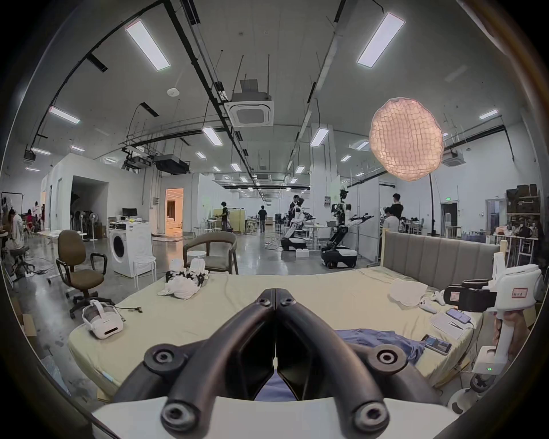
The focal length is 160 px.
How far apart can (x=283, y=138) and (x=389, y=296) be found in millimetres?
8041

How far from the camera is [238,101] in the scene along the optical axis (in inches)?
106.41

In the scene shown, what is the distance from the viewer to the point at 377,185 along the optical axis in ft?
9.002

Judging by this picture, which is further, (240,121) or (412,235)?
(240,121)

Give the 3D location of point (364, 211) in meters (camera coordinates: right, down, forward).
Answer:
(2.062, -0.181, 3.371)

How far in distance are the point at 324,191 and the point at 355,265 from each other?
4164 millimetres

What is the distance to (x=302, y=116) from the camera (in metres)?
5.730

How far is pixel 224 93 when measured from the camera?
4145 mm

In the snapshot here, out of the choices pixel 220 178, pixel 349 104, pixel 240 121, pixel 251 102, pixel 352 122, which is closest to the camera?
pixel 251 102

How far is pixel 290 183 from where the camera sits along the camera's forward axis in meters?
8.579

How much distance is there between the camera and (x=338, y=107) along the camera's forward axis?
4.852 metres

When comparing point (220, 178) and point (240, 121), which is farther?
point (220, 178)

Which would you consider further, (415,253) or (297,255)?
(297,255)

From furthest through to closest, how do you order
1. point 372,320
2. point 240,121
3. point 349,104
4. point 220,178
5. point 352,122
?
point 220,178
point 352,122
point 349,104
point 240,121
point 372,320

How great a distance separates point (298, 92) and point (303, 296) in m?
5.919

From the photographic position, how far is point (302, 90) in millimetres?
4238

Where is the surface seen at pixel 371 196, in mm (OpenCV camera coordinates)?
(2049, -497, 3049)

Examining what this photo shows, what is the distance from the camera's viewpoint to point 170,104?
14.102 ft

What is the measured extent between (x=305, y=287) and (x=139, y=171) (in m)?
8.718

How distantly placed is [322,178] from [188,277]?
254.22 inches

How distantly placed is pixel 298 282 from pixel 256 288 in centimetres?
32.2

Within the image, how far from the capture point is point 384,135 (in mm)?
1279

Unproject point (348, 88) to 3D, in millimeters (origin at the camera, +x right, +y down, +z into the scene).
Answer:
(2358, -4227, 3736)
